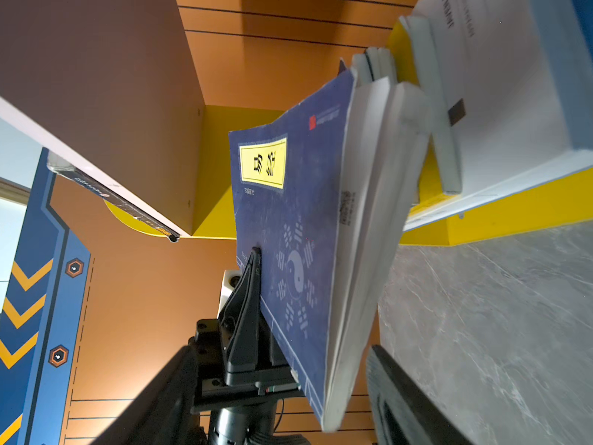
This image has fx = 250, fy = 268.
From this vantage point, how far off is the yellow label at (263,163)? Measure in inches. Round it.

7 in

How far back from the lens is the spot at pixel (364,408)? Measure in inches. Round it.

26 in

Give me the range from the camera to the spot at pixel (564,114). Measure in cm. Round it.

12 cm

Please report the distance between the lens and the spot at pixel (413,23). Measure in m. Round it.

0.20 m

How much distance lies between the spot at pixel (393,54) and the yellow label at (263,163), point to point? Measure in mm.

146 mm

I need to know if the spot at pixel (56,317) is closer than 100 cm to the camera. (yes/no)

Yes

